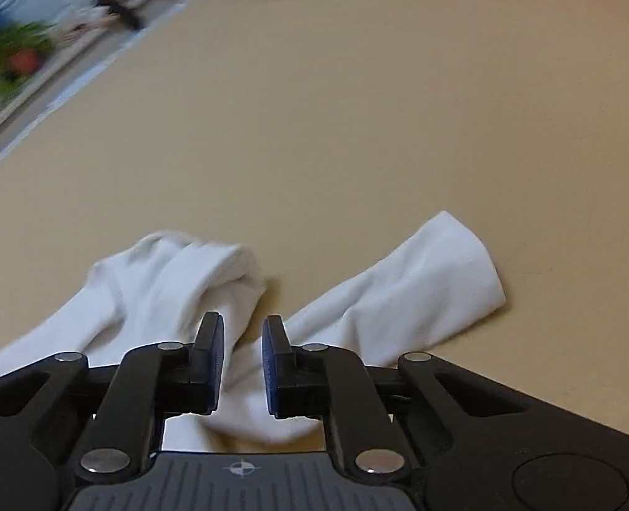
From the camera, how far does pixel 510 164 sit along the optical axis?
286mm

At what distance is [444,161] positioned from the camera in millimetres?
315

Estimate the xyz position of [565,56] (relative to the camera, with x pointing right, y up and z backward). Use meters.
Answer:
(0.214, 0.156, -0.321)

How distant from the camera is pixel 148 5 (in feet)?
5.891

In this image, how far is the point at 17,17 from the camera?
81.54 inches

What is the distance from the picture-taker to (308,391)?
0.094m

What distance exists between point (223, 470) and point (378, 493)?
0.021m

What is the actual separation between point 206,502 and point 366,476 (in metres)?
0.022

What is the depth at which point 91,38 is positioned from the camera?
1984 millimetres

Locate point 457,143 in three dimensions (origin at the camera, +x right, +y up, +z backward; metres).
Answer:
(0.104, 0.078, -0.319)

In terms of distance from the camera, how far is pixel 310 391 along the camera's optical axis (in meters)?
0.094

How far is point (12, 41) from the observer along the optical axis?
1.980 metres

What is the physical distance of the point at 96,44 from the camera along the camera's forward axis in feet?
6.278

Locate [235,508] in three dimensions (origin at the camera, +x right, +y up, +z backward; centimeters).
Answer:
(-0.9, -3.2, -5.2)

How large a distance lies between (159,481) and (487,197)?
26.8cm
